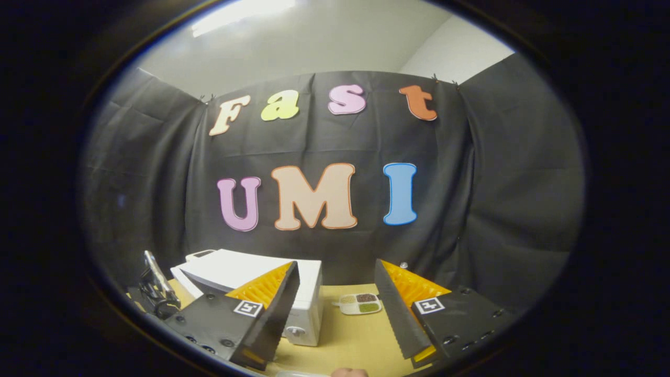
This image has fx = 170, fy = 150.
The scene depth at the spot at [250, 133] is 30.1 in.
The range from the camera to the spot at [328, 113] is 29.3 in.
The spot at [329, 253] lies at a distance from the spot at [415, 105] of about 36.7 in.
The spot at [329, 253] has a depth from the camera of 28.1 in.
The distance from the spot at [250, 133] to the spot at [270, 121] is 5.1 in.
